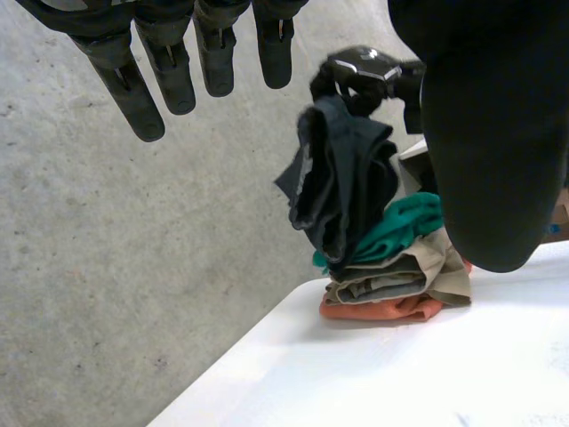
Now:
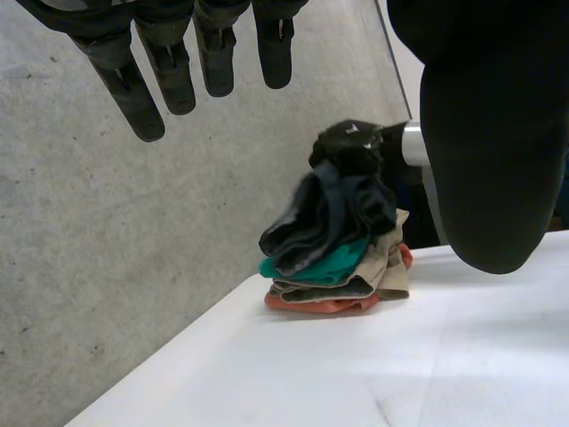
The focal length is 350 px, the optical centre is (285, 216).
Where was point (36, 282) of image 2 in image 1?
[104, 298]
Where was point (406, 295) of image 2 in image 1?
[469, 302]
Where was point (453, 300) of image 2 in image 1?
[525, 307]
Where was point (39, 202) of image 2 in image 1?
[103, 222]
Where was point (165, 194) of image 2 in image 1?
[215, 208]
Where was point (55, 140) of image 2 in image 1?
[115, 162]
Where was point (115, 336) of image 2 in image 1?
[175, 349]
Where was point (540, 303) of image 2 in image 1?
out of view
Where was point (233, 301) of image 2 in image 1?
[284, 311]
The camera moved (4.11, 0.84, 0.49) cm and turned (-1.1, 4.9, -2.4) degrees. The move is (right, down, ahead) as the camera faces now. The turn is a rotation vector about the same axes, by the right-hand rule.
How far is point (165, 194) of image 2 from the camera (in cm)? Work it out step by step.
In image 1: (215, 208)
Lens distortion: small
Without the rotation = (215, 208) rotated by (1.1, -4.9, 2.4) degrees = (184, 197)
Parallax in x = 184 - 165 = 19 px
Pixels from centre = 184 - 285 = -101 px
Depth = (focal length * move right - pixels from centre * move ahead) / parallax = (350 * 4.11 - (-101) * 0.49) / 19 = (1438.5 - (-49.49)) / 19 = 1487.99 / 19 = 78.3 cm
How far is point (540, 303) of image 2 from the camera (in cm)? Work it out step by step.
In image 1: out of view, so can't triangulate
Estimated depth ≈ 41.7 cm
